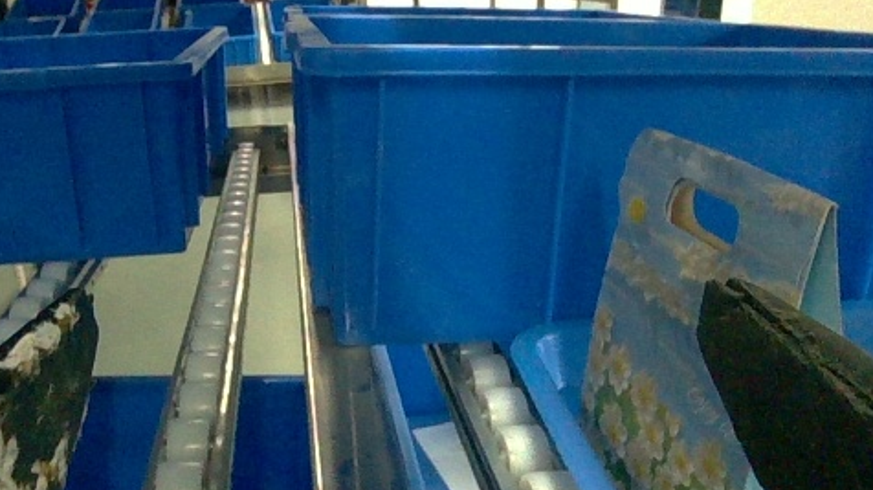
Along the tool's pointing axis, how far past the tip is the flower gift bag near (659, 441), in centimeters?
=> 11.2
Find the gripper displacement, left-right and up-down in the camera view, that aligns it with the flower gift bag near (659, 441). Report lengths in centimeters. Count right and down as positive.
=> 11.8, 17.6
